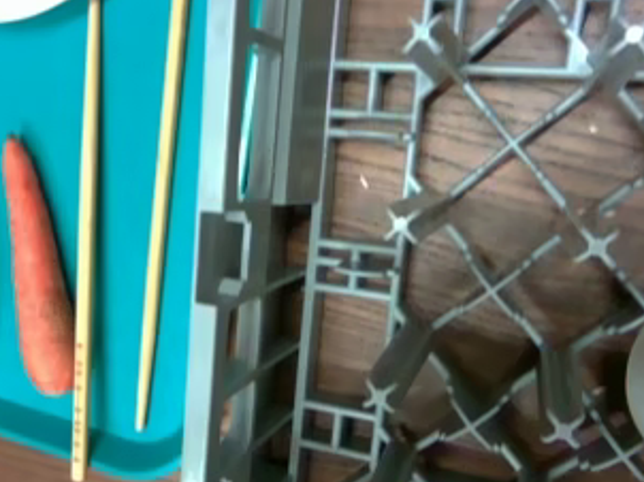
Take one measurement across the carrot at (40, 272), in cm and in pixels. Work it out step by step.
Real size ≈ 12.1 cm
Endpoints: (27, 152), (54, 396)
Apparent size = √((54 − 27)² + (396 − 152)²) = 245 px
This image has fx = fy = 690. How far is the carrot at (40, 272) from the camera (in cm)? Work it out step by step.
Depth = focal length × real size ÷ apparent size = 690 × 12.1 ÷ 245 = 34.1 cm
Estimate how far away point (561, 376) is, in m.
0.223
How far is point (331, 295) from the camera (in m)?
0.298
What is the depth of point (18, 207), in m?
0.337
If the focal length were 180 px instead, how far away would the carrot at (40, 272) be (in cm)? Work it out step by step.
Depth = focal length × real size ÷ apparent size = 180 × 12.1 ÷ 245 = 8.9 cm
